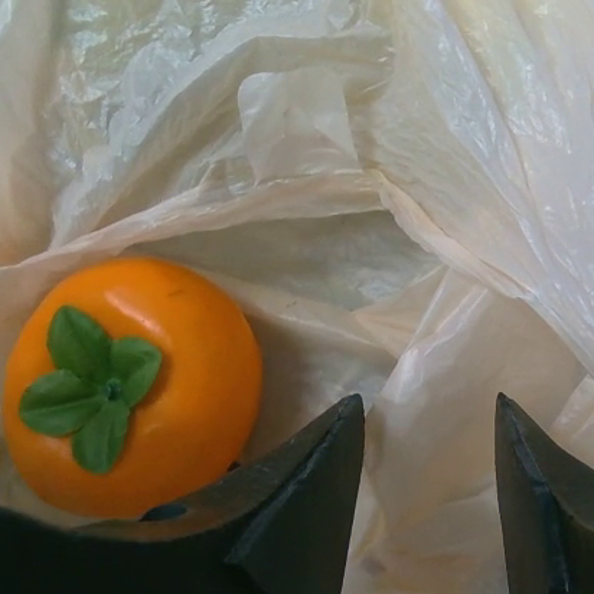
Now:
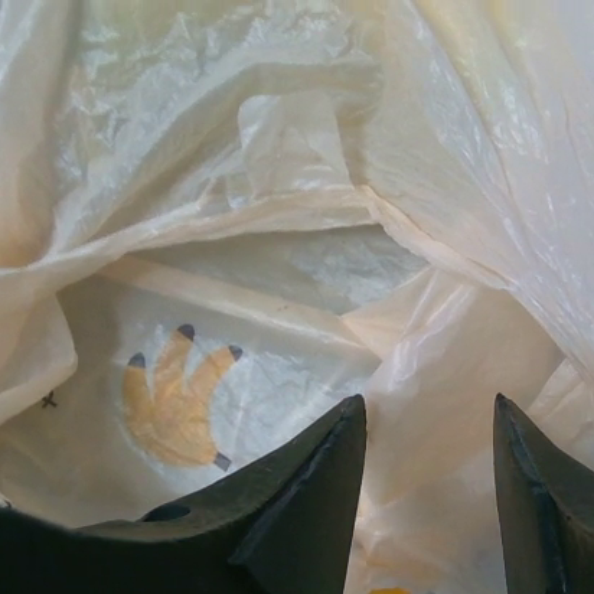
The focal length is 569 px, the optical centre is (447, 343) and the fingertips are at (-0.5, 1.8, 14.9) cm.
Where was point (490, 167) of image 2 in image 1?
[506, 159]
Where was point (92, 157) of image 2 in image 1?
[86, 148]
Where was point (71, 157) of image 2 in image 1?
[64, 149]
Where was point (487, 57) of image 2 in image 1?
[502, 28]
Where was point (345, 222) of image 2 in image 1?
[355, 209]
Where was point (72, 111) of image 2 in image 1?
[62, 99]
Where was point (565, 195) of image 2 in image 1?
[589, 190]
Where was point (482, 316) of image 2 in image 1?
[497, 322]
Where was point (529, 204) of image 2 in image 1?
[549, 200]
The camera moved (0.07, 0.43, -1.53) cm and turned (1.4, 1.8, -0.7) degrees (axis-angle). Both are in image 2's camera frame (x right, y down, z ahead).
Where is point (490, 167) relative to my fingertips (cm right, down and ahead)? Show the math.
In image 1: (506, 159)
Lens distortion: small
Without the rotation = (506, 159) rotated by (-1.4, -1.8, 0.7) degrees = (490, 175)
Shift in y = 175 - 167 = 8 px, too small to triangulate
Depth: about 15.7 cm
Right of the camera = (x - centre x) * depth / focal length = (490 - 447) * 15.7 / 569 = 1.2 cm
Down from the camera = (y - centre y) * depth / focal length = (167 - 343) * 15.7 / 569 = -4.9 cm
From the fingertips = (right, down, depth) - fingertips = (1.2, -4.9, 15.7) - (-0.5, 1.8, 14.9) = (1.7, -6.7, 0.8) cm
Between the fingers? no
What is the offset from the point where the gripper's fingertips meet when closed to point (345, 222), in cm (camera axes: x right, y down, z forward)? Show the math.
In image 1: (355, 209)
Lens distortion: small
Without the rotation = (355, 209) rotated by (-1.4, -1.8, 0.7) degrees = (339, 222)
Shift in x = 339 - 345 = -6 px, too small to triangulate
Depth: about 18.8 cm
Right of the camera = (x - centre x) * depth / focal length = (345 - 447) * 18.8 / 569 = -3.4 cm
Down from the camera = (y - centre y) * depth / focal length = (222 - 343) * 18.8 / 569 = -4.0 cm
From the fingertips = (right, down, depth) - fingertips = (-3.4, -4.0, 18.8) - (-0.5, 1.8, 14.9) = (-2.9, -5.8, 3.9) cm
Between the fingers? no
